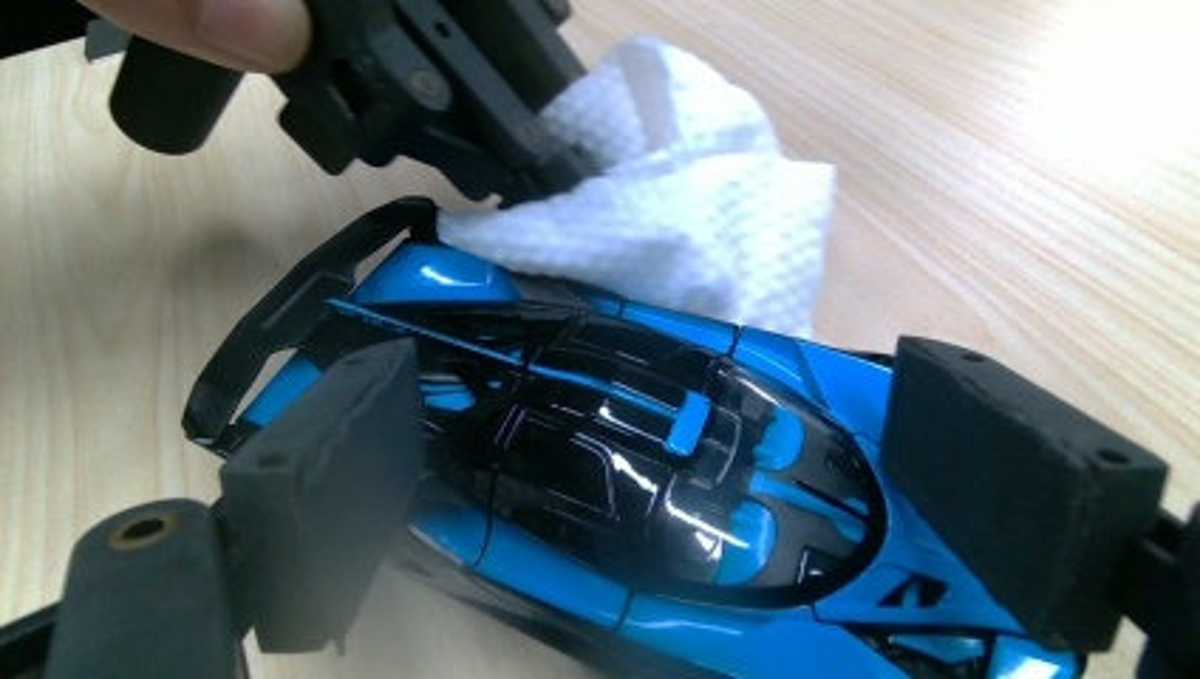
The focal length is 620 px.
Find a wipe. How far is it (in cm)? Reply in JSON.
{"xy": [694, 227], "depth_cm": 11.8}
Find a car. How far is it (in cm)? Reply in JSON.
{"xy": [660, 513], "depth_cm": 9.1}
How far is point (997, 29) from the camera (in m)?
0.227
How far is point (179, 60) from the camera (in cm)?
14.9
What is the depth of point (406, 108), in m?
0.100
